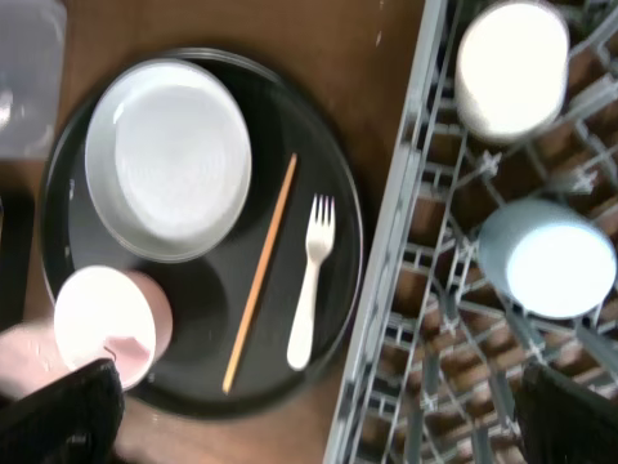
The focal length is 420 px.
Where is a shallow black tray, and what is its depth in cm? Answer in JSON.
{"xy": [206, 284], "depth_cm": 42.0}
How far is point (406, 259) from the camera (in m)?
0.354
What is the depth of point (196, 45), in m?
0.406
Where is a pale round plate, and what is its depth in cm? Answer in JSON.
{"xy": [169, 142], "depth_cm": 41.7}
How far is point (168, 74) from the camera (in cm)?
39.8
